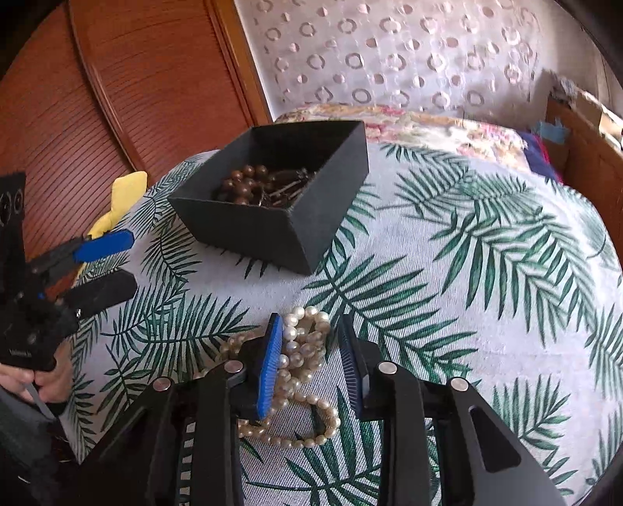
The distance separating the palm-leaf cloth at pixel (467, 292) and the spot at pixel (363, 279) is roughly 2.7 inches.
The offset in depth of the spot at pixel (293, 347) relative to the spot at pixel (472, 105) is -42.7 inches.
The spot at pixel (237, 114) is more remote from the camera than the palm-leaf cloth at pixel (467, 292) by 37.1 inches.
